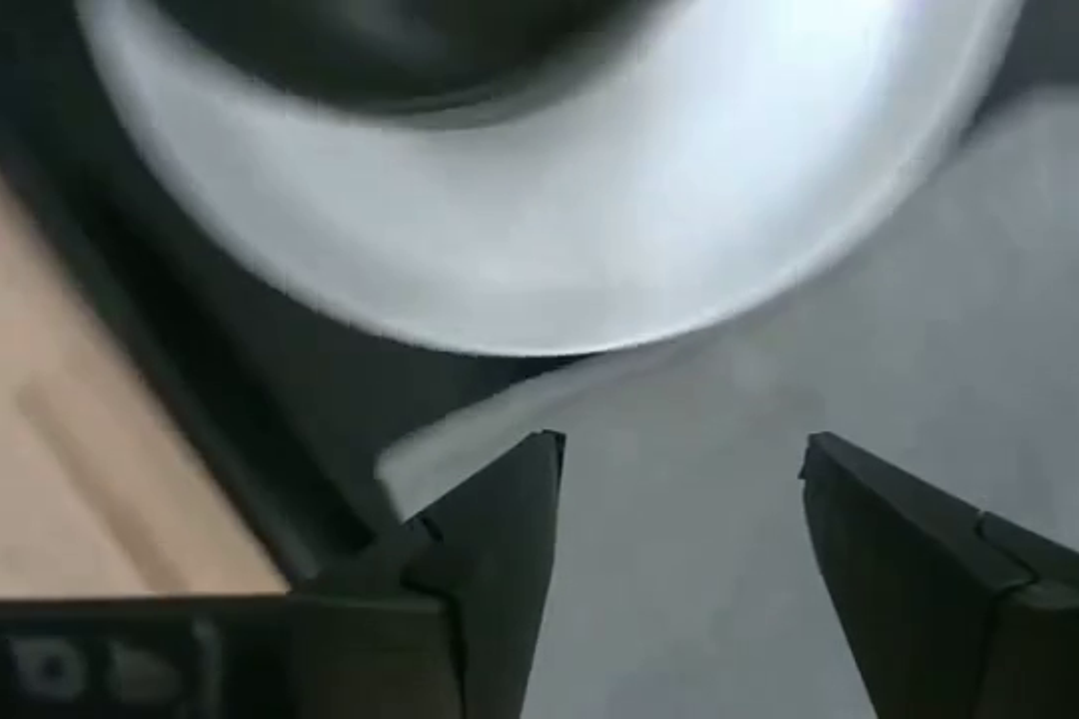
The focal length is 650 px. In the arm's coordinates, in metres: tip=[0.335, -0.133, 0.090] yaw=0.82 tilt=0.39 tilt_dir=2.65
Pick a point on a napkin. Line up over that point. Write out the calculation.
Napkin: at (958, 360)
Going straight down, the gripper lands at: (701, 422)
Gap right in the image: about 0.080 m
Gap up in the image: about 0.020 m
Image right, in the arm's axes = (cos(yaw), sin(yaw)) = (cos(0.82), sin(0.82)) = (0.682, 0.731)
Image up, in the arm's axes = (-sin(yaw), cos(yaw)) = (-0.731, 0.682)
Move = gap right * image right + gap up * image up = 0.080 * (0.682, 0.731) + 0.020 * (-0.731, 0.682) = (0.040, 0.072) m
Goal = tip + move = (0.335, -0.133) + (0.040, 0.072) = (0.375, -0.061) m
Length of the move = sqrt(0.040^2 + 0.072^2) = 0.082 m
Lined up already (within 0.02 m)? 0.082 >= 0.02, so no
